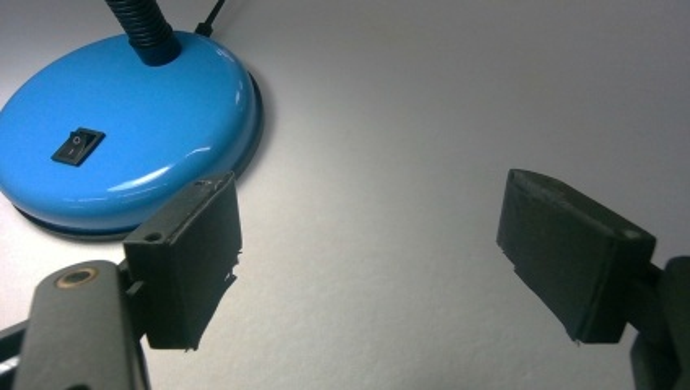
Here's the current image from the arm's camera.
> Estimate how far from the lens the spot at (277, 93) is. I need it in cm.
22.3 cm
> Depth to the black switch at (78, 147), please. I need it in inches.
6.7 in
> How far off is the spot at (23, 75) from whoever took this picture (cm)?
23.9 cm
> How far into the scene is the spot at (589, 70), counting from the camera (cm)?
22.6 cm
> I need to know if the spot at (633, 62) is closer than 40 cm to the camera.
Yes
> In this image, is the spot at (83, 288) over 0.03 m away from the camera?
Yes
